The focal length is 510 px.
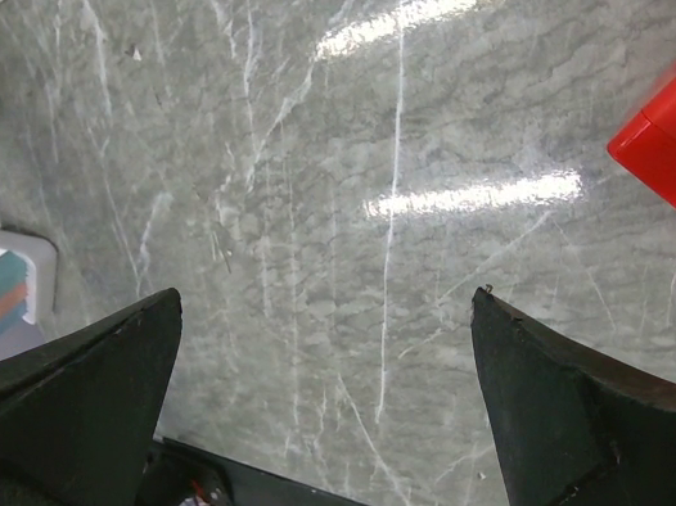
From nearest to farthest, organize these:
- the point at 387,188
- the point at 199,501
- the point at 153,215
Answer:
the point at 387,188
the point at 153,215
the point at 199,501

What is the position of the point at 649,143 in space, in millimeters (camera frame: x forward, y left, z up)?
(152, -96, 34)

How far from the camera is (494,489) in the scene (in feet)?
1.156

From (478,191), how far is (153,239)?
31.1cm

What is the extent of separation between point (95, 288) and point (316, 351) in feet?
1.042

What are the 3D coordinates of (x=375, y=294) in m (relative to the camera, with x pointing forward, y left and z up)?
(0.331, -0.025, -0.027)

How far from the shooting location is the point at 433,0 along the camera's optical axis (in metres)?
0.226

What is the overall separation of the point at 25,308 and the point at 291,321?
433mm

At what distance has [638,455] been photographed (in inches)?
2.53

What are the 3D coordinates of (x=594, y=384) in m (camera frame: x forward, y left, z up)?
(0.079, -0.040, -0.021)

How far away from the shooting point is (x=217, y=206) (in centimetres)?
38.2

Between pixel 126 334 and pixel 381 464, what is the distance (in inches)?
13.68

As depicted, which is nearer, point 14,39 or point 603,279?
point 603,279

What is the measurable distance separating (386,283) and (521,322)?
209mm

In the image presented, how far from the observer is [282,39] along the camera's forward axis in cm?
28.2

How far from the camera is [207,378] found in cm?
51.9

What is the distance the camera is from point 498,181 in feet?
0.815

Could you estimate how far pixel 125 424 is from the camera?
0.113 m

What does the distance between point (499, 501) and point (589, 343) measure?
0.160 meters

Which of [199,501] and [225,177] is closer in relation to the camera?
[225,177]

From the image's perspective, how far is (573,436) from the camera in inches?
3.24

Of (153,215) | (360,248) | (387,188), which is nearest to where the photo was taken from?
(387,188)

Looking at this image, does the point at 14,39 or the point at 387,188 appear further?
the point at 14,39
